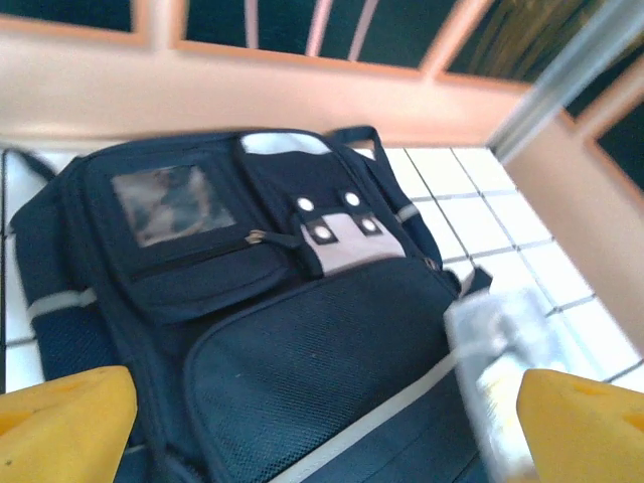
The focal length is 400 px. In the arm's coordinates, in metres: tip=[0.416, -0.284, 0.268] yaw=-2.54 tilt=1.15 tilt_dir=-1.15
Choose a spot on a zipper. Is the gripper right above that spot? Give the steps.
Zipper: pixel (289, 242)
Going straight down, the gripper lands at: (212, 475)
Error right in the image ≈ 0.034 m
Error up in the image ≈ 0.167 m
Image right, in the arm's axes = (cos(yaw), sin(yaw)) = (cos(-2.54), sin(-2.54)) = (-0.824, -0.566)
Image up, in the arm's axes = (-sin(yaw), cos(yaw)) = (0.566, -0.824)
Move = error right · image right + error up · image up = 0.034 · (-0.824, -0.566) + 0.167 · (0.566, -0.824) = (0.067, -0.157) m
Target = tip + move = (0.416, -0.284) + (0.067, -0.157) = (0.483, -0.441) m
Distance to move = √(0.067² + (-0.157)²) = 0.171 m
Lined up (within 0.02 m)? 0.171 ≥ 0.02, so no
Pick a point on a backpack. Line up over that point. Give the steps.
Backpack: pixel (265, 282)
Going straight down, the gripper lands at: (212, 475)
Error right in the image ≈ 0.018 m
Error up in the image ≈ 0.126 m
Image right, in the arm's axes = (cos(yaw), sin(yaw)) = (cos(-2.54), sin(-2.54)) = (-0.824, -0.566)
Image up, in the arm's axes = (-sin(yaw), cos(yaw)) = (0.566, -0.824)
Move = error right · image right + error up · image up = 0.018 · (-0.824, -0.566) + 0.126 · (0.566, -0.824) = (0.056, -0.114) m
Target = tip + move = (0.416, -0.284) + (0.056, -0.114) = (0.472, -0.398) m
Distance to move = √(0.056² + (-0.114)²) = 0.127 m
Already lined up (within 0.02 m)? 0.127 ≥ 0.02, so no
